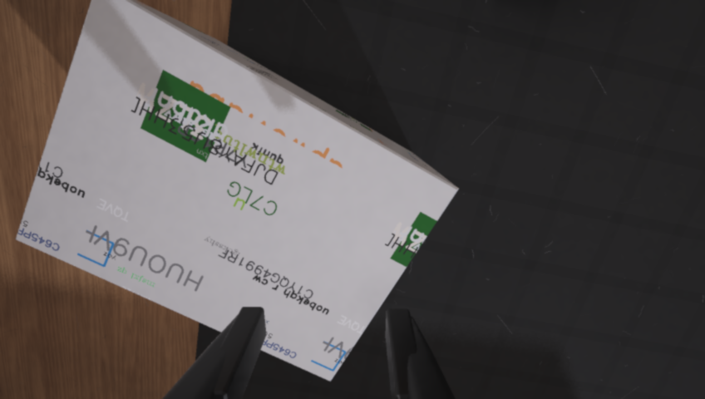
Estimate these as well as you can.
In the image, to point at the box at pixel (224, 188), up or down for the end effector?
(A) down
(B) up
B
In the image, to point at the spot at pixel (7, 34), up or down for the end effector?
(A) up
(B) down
A
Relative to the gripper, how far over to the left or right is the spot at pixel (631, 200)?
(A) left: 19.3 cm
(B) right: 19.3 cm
B
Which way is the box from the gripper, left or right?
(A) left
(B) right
A
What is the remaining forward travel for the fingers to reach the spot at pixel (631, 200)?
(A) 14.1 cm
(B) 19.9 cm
A
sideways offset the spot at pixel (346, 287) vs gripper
Right: 0.4 cm.
